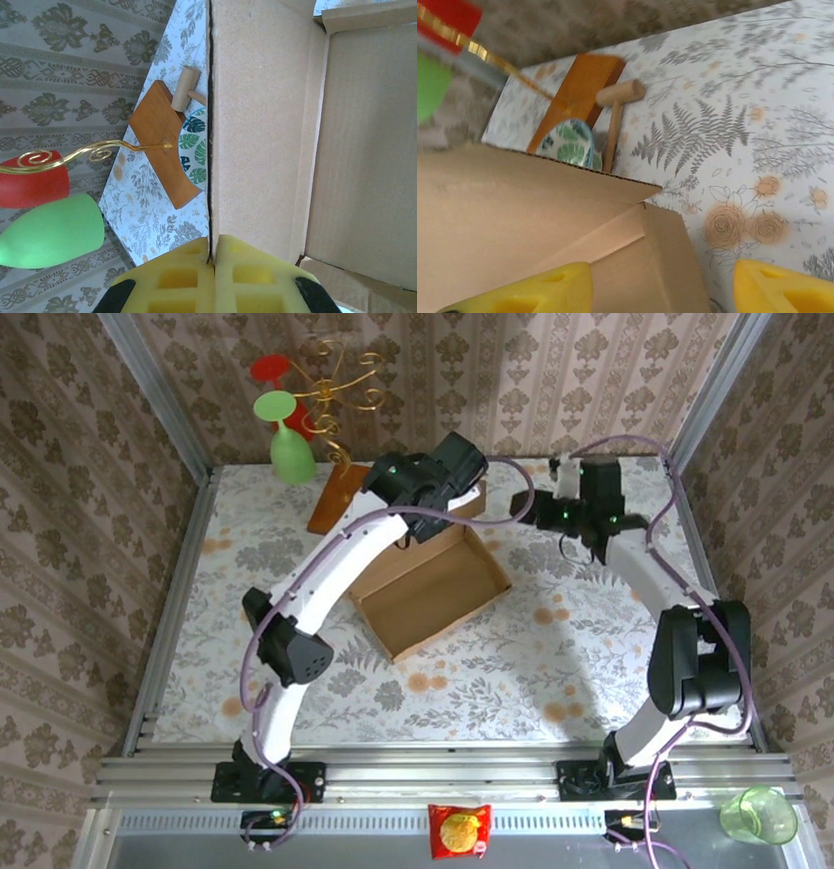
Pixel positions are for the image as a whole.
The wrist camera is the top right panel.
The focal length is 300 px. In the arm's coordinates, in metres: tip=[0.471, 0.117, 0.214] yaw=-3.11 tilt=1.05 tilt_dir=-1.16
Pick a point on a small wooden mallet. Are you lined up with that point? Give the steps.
Small wooden mallet: pixel (616, 102)
Spot straight below the gripper: (796, 303)
Gap right in the picture ≈ -0.179 m
Gap up in the picture ≈ 0.267 m
Picture right, in the arm's axes = (cos(yaw), sin(yaw)) = (cos(-3.11), sin(-3.11)) = (-1.000, -0.032)
Picture up, in the arm's axes = (-sin(yaw), cos(yaw)) = (0.032, -1.000)
Move = gap right × picture right + gap up × picture up = -0.179 × (-1.000, -0.032) + 0.267 × (0.032, -1.000) = (0.188, -0.261) m
Goal = tip + move = (0.471, 0.117) + (0.188, -0.261) = (0.659, -0.144) m
Length of the move = √(0.188² + (-0.261)²) = 0.322 m
Lined up (within 0.02 m)? 0.322 ≥ 0.02, so no
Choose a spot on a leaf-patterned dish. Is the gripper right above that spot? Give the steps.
Leaf-patterned dish: pixel (568, 141)
Spot straight below the gripper: (796, 303)
Gap right in the picture ≈ -0.258 m
Gap up in the picture ≈ 0.224 m
Picture right, in the arm's axes = (cos(yaw), sin(yaw)) = (cos(-3.11), sin(-3.11)) = (-1.000, -0.032)
Picture up, in the arm's axes = (-sin(yaw), cos(yaw)) = (0.032, -1.000)
Move = gap right × picture right + gap up × picture up = -0.258 × (-1.000, -0.032) + 0.224 × (0.032, -1.000) = (0.265, -0.216) m
Goal = tip + move = (0.471, 0.117) + (0.265, -0.216) = (0.736, -0.099) m
Length of the move = √(0.265² + (-0.216)²) = 0.342 m
Lined up (within 0.02 m)? 0.342 ≥ 0.02, so no
